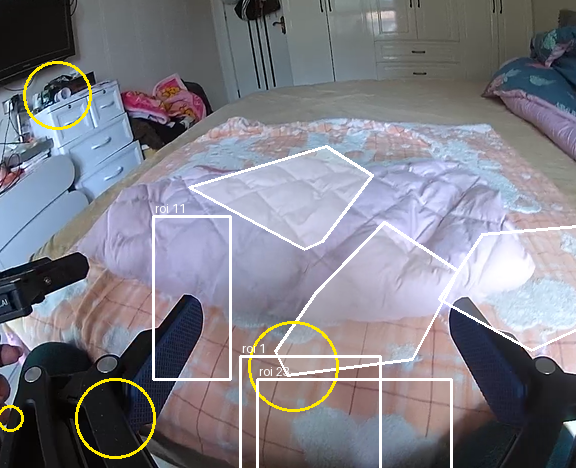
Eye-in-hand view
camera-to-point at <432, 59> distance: 7.2 feet.
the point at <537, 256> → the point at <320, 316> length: 1.0 feet.
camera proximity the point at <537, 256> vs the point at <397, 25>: The point at <537, 256>.
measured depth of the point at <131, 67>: 6.4 feet.
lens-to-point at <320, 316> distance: 1.0 feet.
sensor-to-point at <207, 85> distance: 10.0 feet.
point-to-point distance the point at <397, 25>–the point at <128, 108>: 7.5 feet.
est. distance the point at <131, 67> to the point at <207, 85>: 4.0 feet.
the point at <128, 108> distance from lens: 5.6 feet.
